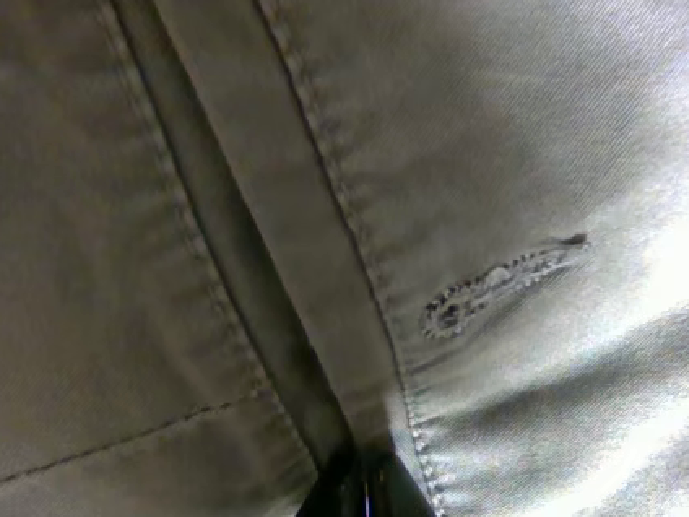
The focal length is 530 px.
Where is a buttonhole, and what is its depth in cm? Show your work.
Pixel: (501, 283)
Edge pixels: (421, 329), (581, 234)
Span in pixels = √((581 - 421)² + (329 - 234)²) = 186 px
True span ≈ 2.8 cm
Distance = focal length × true span / span in pixels = 530 × 2.8 / 186 = 8.0 cm
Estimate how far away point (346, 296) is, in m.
0.079
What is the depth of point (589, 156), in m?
0.075
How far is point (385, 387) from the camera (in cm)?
8.6
